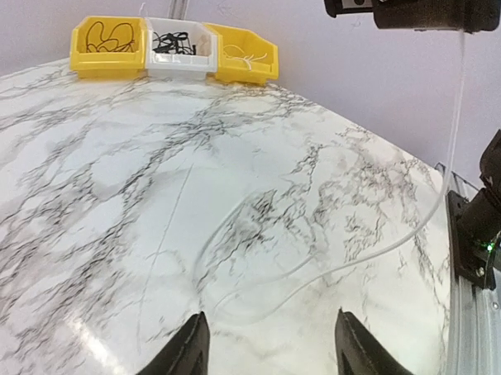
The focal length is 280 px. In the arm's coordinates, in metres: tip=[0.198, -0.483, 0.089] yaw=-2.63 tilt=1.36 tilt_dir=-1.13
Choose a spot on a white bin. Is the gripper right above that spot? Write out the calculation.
White bin: pixel (162, 65)
Going straight down, the gripper lands at: (233, 370)
Gap right in the picture ~ -0.164 m
Gap up in the picture ~ 0.376 m
Picture right, in the arm's axes = (cos(yaw), sin(yaw)) = (cos(-2.63), sin(-2.63)) = (-0.872, -0.490)
Picture up, in the arm's axes = (-sin(yaw), cos(yaw)) = (0.490, -0.872)
Move = gap right * picture right + gap up * picture up = -0.164 * (-0.872, -0.490) + 0.376 * (0.490, -0.872) = (0.327, -0.248) m
Target = tip + move = (0.198, -0.483) + (0.327, -0.248) = (0.525, -0.731) m
Distance to move = sqrt(0.327**2 + (-0.248)**2) = 0.410 m
Lined up (within 0.02 m)? 0.410 >= 0.02, so no
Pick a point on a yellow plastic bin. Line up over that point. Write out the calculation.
Yellow plastic bin: pixel (107, 61)
Going straight down, the gripper lands at: (233, 370)
Gap right in the picture ~ -0.244 m
Gap up in the picture ~ 0.342 m
Picture right, in the arm's axes = (cos(yaw), sin(yaw)) = (cos(-2.63), sin(-2.63)) = (-0.872, -0.490)
Picture up, in the arm's axes = (-sin(yaw), cos(yaw)) = (0.490, -0.872)
Move = gap right * picture right + gap up * picture up = -0.244 * (-0.872, -0.490) + 0.342 * (0.490, -0.872) = (0.380, -0.179) m
Target = tip + move = (0.198, -0.483) + (0.380, -0.179) = (0.578, -0.662) m
Distance to move = sqrt(0.380**2 + (-0.179)**2) = 0.420 m
Lined up already (within 0.02 m)? 0.420 >= 0.02, so no
